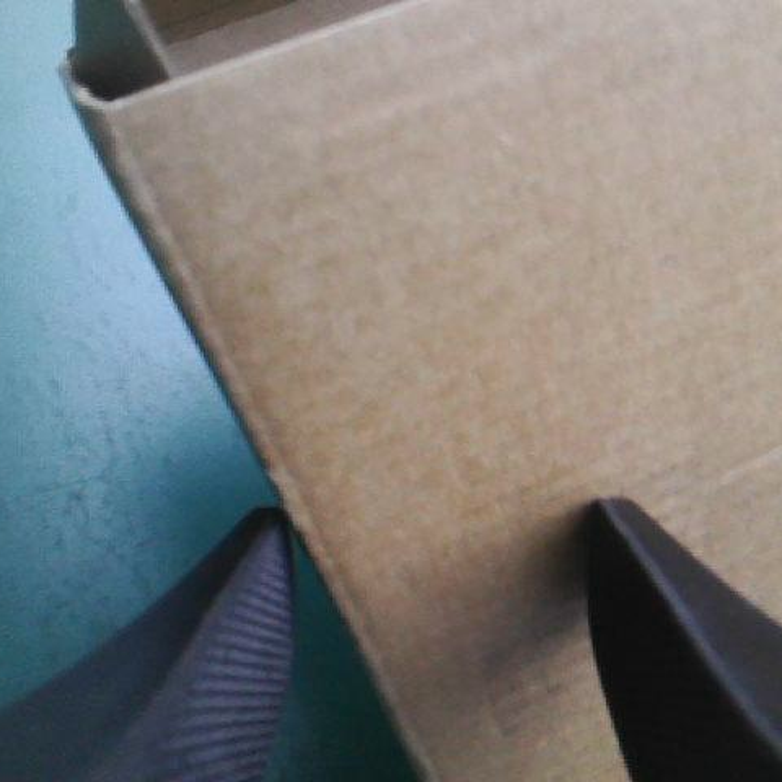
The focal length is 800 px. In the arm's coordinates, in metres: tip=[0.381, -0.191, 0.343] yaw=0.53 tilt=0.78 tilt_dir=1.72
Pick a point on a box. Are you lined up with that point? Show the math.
Box: pixel (510, 261)
Where the gripper would land if lowered vertically: (447, 562)
Offset right in the picture ≈ -0.004 m
Offset up in the picture ≈ 0.033 m
Picture right, in the arm's axes = (cos(yaw), sin(yaw)) = (cos(0.53), sin(0.53)) = (0.863, 0.506)
Picture up, in the arm's axes = (-sin(yaw), cos(yaw)) = (-0.506, 0.863)
Move = offset right × picture right + offset up × picture up = -0.004 × (0.863, 0.506) + 0.033 × (-0.506, 0.863) = (-0.020, 0.026) m
New position = tip + move = (0.381, -0.191) + (-0.020, 0.026) = (0.361, -0.165) m
Distance to move = √((-0.020)² + 0.026²) = 0.033 m
Lined up (within 0.02 m)? 0.033 ≥ 0.02, so no
